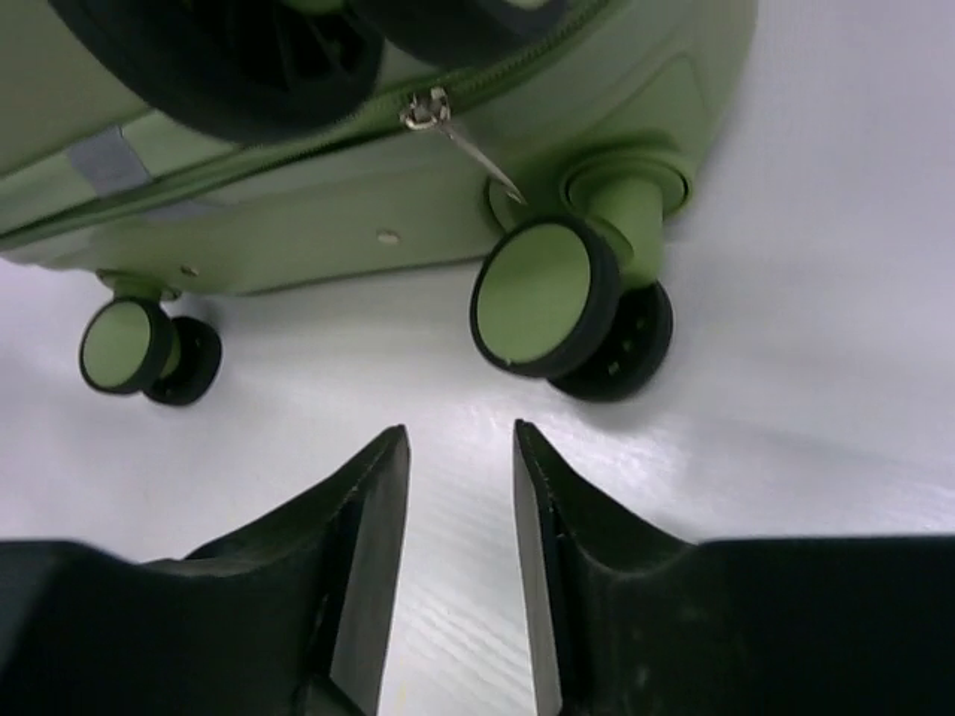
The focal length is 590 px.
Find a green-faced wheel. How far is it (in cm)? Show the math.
Pixel: (545, 294)
Opposite edges: (519, 375), (572, 217)
Size in pixels = √((572 - 519)² + (375 - 217)²) = 167 px
Actual size ≈ 4.9 cm
Depth = focal length · actual size / size in pixels = 590 · 4.9 / 167 = 17.3 cm
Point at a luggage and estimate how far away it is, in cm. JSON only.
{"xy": [512, 157], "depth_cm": 16.3}
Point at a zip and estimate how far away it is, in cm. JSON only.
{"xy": [379, 120], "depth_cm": 15.1}
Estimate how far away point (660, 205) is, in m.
0.18
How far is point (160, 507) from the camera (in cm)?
32.9
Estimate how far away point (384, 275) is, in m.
0.30
